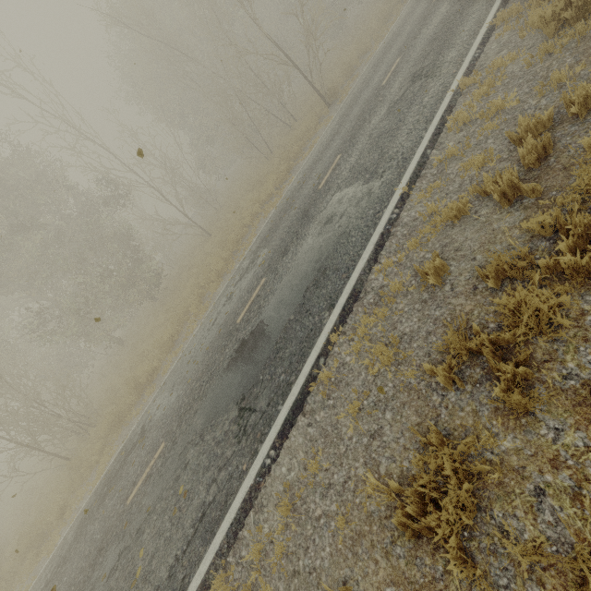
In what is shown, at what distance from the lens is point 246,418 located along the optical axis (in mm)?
5543

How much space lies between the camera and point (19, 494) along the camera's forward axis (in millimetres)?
19375

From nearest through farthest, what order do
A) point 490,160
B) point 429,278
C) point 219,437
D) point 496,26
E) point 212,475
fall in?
point 429,278 → point 490,160 → point 212,475 → point 219,437 → point 496,26

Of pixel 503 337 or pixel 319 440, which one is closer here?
pixel 503 337

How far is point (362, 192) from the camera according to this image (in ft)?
23.6

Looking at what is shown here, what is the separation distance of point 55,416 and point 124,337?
8.83m

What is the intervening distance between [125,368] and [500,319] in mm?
18181

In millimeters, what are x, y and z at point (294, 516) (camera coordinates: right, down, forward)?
(-18, 2918, 3898)

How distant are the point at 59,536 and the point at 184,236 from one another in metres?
30.7

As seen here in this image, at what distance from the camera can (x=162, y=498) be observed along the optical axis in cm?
604

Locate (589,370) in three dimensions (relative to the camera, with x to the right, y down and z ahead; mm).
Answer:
(2580, 660, 2592)

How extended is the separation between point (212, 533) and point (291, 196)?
34.1 ft

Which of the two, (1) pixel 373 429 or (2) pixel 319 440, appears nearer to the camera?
(1) pixel 373 429

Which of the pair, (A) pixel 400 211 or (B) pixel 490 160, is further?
(A) pixel 400 211

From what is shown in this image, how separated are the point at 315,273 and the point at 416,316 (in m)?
2.86

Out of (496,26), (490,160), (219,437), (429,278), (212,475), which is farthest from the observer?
(496,26)

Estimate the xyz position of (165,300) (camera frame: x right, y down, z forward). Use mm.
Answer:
(-8925, 349, 20328)

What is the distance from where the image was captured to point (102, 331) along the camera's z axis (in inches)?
773

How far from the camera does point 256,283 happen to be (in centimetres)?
890

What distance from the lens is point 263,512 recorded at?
427cm

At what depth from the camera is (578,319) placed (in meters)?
2.85

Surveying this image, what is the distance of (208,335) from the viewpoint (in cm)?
958

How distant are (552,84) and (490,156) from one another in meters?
1.39
